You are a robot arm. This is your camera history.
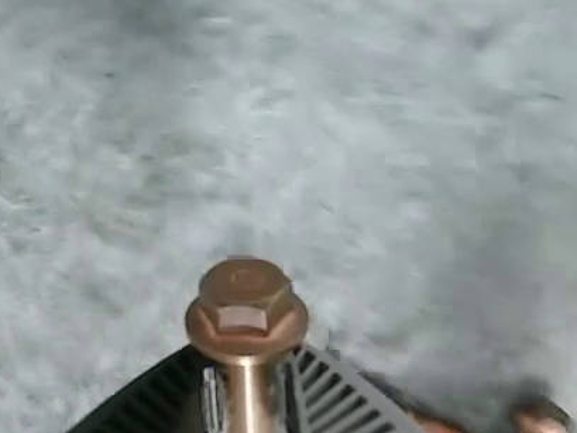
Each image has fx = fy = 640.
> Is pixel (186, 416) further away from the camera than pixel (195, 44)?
nope
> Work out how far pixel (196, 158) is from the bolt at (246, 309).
7.7 centimeters
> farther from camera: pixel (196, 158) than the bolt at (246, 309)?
yep
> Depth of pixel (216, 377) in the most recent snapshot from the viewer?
11.9 centimeters
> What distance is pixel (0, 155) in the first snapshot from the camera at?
17.6 centimeters
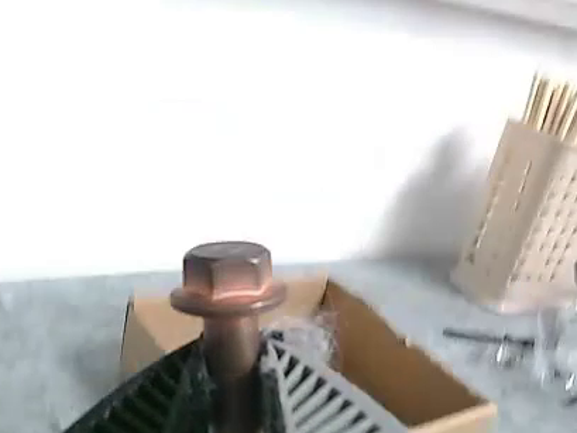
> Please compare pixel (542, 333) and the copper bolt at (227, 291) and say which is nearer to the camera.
the copper bolt at (227, 291)
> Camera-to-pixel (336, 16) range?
62.1 centimeters
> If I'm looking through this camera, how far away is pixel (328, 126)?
65.7 centimeters
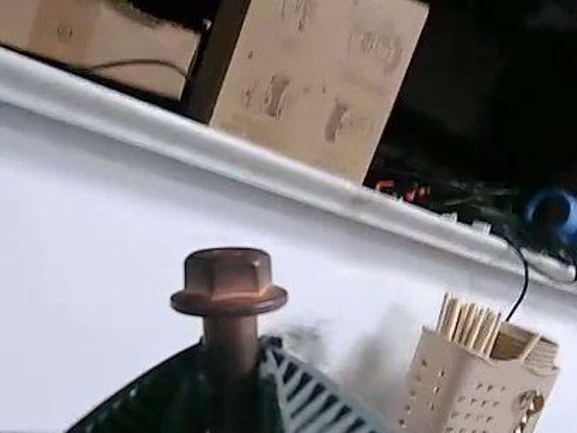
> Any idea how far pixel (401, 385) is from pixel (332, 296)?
17.6 centimeters
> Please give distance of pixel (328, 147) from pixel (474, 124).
53.6 centimeters
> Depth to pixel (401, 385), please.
82.6 centimeters
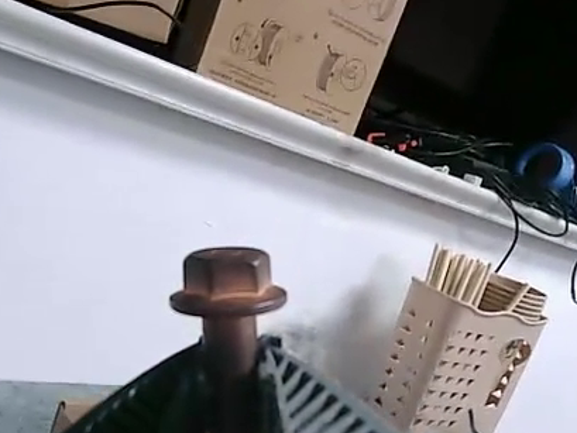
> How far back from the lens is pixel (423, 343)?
66.9 centimeters
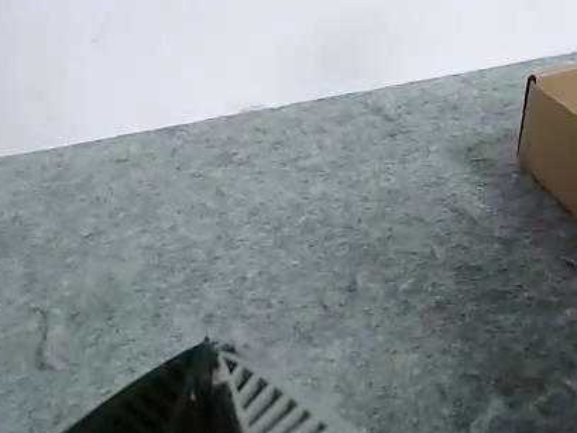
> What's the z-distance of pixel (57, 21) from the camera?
40.7 centimeters
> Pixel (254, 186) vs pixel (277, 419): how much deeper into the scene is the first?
27.8 centimeters
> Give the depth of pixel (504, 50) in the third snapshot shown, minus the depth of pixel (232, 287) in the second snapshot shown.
108.5 centimeters
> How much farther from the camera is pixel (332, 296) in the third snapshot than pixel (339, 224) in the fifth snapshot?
41.0 centimeters
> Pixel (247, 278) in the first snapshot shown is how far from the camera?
12.1 centimeters
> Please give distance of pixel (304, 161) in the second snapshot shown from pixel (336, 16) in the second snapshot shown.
14.0 centimeters
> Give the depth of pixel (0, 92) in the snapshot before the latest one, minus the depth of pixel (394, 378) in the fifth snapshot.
21.5 centimeters
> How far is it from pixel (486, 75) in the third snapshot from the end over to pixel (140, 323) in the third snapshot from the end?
83.5 centimeters
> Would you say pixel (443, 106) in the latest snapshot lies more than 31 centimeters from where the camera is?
yep
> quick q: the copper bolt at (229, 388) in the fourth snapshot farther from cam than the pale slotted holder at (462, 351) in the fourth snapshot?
nope
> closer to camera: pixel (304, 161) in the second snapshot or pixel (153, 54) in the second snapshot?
pixel (153, 54) in the second snapshot
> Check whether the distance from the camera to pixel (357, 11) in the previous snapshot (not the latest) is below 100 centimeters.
yep
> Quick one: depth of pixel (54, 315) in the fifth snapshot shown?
30.4 centimeters
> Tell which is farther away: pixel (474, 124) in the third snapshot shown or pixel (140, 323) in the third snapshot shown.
pixel (474, 124) in the third snapshot shown
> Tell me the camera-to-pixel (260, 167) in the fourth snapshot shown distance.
59.8 centimeters
